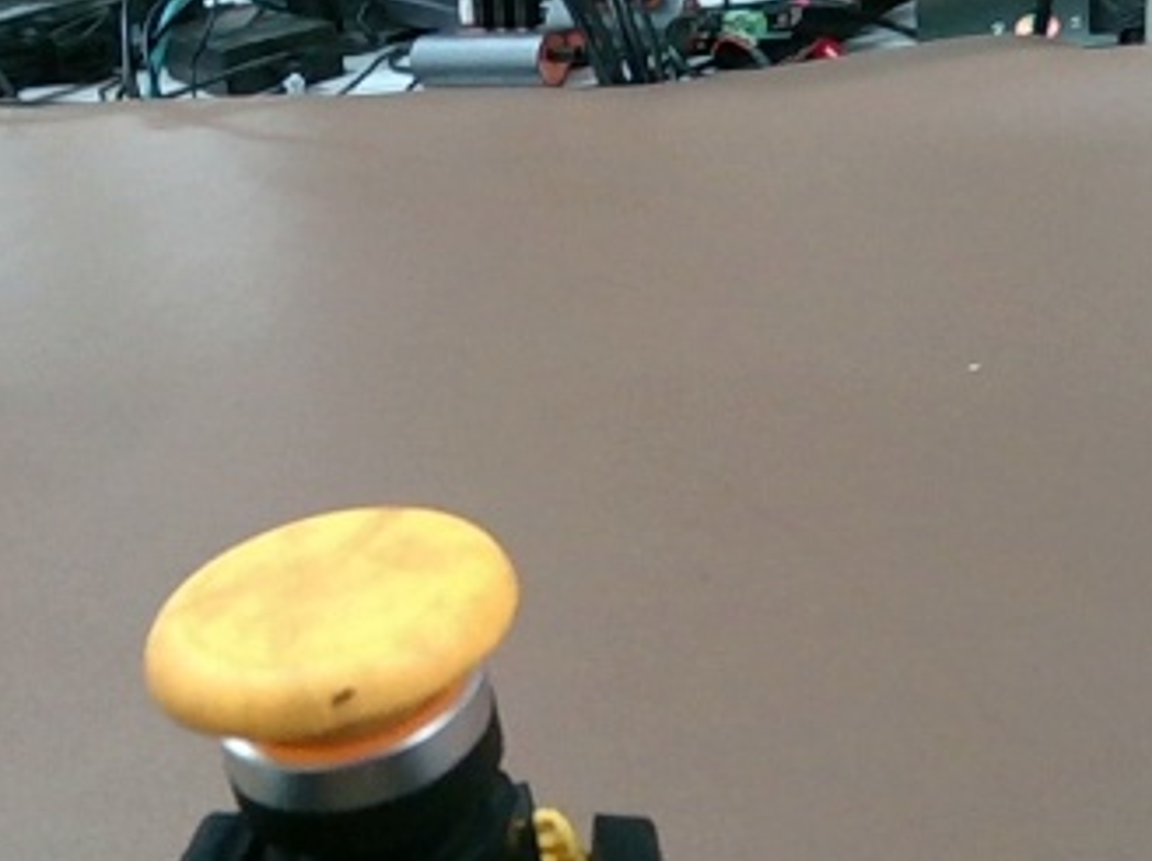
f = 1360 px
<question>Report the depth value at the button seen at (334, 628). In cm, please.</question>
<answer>13.2 centimeters.</answer>
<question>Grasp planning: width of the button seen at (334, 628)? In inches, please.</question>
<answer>1.5 inches.</answer>
